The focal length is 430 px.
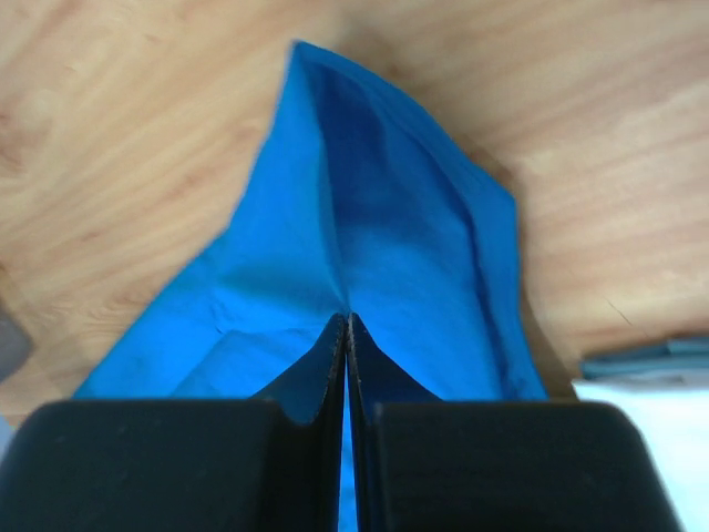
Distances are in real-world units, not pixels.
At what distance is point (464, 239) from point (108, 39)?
28.1 centimetres

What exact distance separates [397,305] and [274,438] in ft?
0.83

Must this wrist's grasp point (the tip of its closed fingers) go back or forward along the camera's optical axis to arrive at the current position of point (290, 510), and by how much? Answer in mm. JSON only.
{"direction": "back", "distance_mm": 104}

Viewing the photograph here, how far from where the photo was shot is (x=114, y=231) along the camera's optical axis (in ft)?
1.25

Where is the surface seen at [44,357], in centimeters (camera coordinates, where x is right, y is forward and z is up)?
(-38.6, 53.7, -11.8)

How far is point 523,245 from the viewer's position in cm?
24.6

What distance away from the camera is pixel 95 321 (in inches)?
17.96

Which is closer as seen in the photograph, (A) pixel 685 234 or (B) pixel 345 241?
(A) pixel 685 234

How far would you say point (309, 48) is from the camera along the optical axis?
212mm

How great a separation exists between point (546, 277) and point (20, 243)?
0.51m

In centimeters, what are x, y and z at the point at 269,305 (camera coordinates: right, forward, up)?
(-5.8, 31.5, -3.0)

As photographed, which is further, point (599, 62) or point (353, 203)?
point (353, 203)

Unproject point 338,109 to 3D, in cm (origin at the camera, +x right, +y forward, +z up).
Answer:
(-0.6, 23.5, 8.5)

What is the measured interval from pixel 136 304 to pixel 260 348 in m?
0.14

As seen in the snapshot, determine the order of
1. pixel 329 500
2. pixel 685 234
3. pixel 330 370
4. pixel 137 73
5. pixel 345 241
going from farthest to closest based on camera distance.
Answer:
1. pixel 137 73
2. pixel 345 241
3. pixel 685 234
4. pixel 330 370
5. pixel 329 500

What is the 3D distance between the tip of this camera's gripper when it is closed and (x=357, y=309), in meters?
0.15

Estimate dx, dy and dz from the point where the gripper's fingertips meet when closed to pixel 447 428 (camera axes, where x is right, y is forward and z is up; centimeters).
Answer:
(0.8, -11.7, 0.8)

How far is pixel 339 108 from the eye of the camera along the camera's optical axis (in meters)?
0.23

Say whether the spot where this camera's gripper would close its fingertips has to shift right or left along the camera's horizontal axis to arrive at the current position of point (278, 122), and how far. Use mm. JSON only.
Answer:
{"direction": "left", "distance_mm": 39}

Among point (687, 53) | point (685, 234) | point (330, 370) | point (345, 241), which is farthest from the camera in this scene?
point (345, 241)

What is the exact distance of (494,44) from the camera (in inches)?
8.27

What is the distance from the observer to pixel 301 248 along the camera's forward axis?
0.28 metres

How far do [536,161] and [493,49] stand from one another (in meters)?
0.06

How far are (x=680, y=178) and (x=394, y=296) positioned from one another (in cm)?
16.4

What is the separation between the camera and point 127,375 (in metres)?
0.45

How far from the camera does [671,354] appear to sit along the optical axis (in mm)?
229

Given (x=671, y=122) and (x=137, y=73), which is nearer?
(x=671, y=122)
